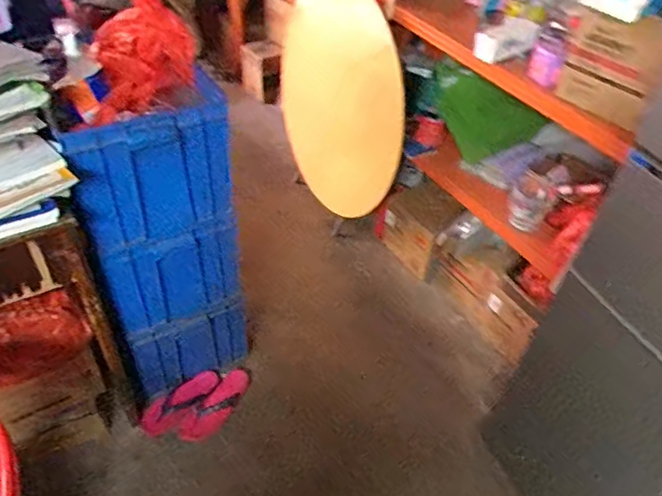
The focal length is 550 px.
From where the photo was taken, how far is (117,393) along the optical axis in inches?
63.23

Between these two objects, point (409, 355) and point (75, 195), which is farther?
point (409, 355)

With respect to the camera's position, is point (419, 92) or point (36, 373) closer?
point (36, 373)

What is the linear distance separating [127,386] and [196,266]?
1.441ft

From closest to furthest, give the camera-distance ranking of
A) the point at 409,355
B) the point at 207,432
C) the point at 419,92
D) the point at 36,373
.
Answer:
1. the point at 36,373
2. the point at 207,432
3. the point at 419,92
4. the point at 409,355

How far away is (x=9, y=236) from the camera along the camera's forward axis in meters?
1.032

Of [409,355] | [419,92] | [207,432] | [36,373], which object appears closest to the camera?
[36,373]

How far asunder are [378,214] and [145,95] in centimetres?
127.6

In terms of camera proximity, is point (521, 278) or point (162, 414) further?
point (521, 278)

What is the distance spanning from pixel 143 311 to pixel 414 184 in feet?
4.113

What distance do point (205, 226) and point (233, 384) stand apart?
0.619 meters

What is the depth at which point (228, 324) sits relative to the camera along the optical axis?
5.483 ft

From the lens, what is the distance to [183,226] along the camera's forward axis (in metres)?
1.361

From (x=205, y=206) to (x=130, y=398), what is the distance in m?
0.661

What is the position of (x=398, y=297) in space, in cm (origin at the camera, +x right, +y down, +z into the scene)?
(27.7, 20.4, 224.8)

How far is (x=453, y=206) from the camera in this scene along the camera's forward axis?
7.193 ft

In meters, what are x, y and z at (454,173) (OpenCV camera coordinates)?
(0.447, -0.268, 1.963)

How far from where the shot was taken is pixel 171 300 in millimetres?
1489

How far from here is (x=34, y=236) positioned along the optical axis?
3.497 feet

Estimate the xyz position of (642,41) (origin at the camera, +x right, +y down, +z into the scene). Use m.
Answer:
(0.690, -0.458, 1.203)

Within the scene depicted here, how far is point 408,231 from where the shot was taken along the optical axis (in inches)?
91.00

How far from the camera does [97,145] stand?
109.2cm

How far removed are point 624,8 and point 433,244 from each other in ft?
3.555
